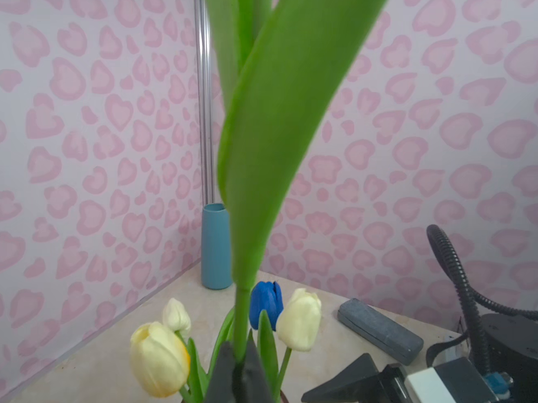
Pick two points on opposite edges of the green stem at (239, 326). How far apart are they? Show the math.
Actual size ≈ 2.2 cm
Edges: (237, 362), (243, 287)
Size in the image = √((243 − 237)² + (362 − 287)²) = 75 px
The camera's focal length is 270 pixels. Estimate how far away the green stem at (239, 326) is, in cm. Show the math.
Depth = focal length × actual size / size in the image = 270 × 2.2 / 75 = 7.9 cm
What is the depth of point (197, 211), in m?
0.929
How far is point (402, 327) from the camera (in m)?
0.587
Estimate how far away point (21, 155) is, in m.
0.485
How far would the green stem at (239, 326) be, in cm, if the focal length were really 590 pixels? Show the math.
Depth = focal length × actual size / size in the image = 590 × 2.2 / 75 = 17.3 cm
